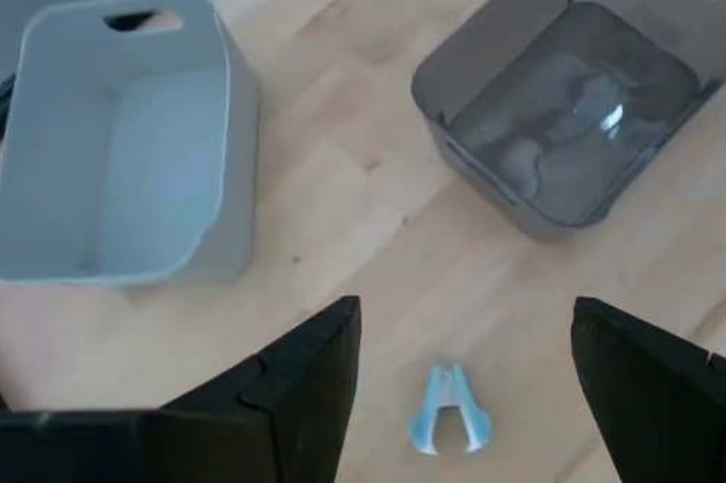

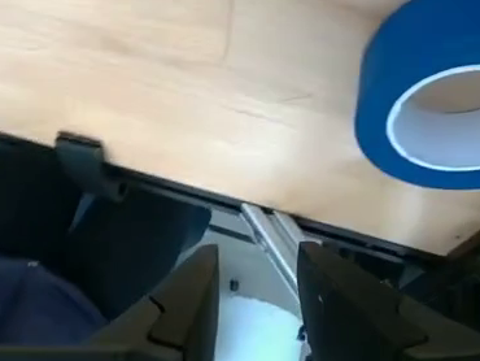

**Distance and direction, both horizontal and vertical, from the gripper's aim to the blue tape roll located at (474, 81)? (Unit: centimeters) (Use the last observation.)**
The end effector points straight at the blue tape roll located at (474, 81) after shifting 7.2 cm to the right and 4.0 cm up.

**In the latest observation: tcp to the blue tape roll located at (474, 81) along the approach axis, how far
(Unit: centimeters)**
Only counting the approach direction, the blue tape roll located at (474, 81) is forward of the fingertip plane by 4.1 cm.

